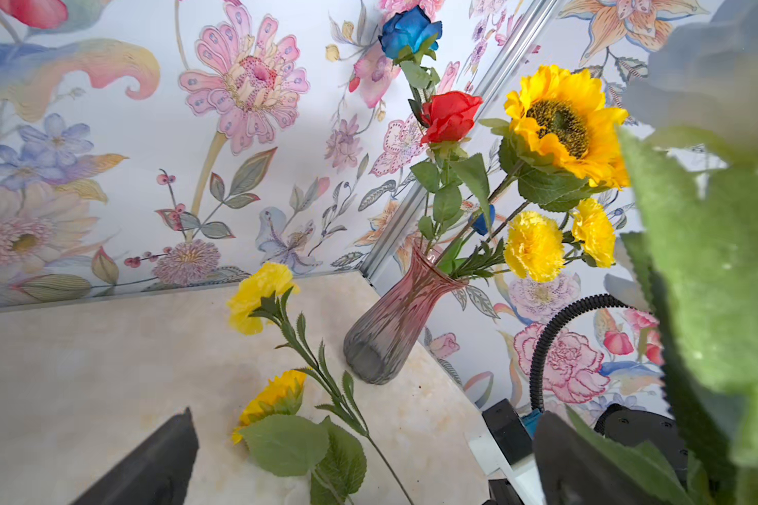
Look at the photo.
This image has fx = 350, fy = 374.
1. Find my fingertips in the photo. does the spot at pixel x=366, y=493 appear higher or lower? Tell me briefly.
In the photo, the spot at pixel x=366, y=493 appears lower than the fingertips.
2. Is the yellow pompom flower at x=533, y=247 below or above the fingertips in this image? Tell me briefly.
The yellow pompom flower at x=533, y=247 appears above the fingertips in the image.
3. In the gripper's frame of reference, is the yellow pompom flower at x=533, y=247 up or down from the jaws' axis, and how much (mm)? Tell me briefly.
You'd move 76mm down.
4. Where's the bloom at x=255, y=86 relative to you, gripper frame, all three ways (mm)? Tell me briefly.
You'd move 128mm to the left, 54mm up and 370mm forward.
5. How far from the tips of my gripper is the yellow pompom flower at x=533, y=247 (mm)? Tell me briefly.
306mm in a straight line.
